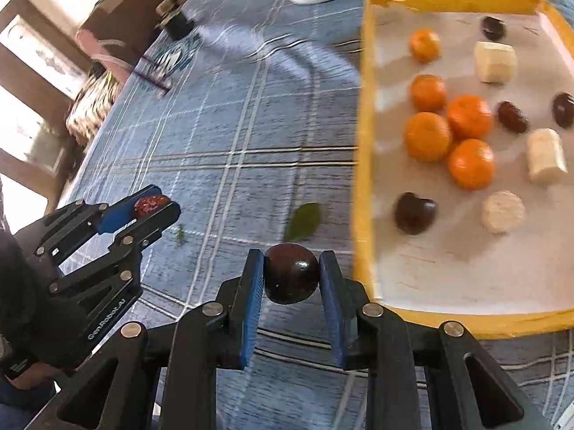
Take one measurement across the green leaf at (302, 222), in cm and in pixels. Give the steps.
True size ≈ 2.8 cm
Endpoints: (287, 222), (321, 222)
Apparent size = 321 - 287 = 34 px
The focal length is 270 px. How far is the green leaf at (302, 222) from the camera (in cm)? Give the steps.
Depth = focal length · true size / apparent size = 270 · 2.8 / 34 = 22.2 cm
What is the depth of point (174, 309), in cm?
22.3
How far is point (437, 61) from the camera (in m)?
0.216
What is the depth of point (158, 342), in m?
0.066
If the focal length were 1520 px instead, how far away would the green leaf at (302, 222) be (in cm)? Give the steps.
Depth = focal length · true size / apparent size = 1520 · 2.8 / 34 = 125.2 cm
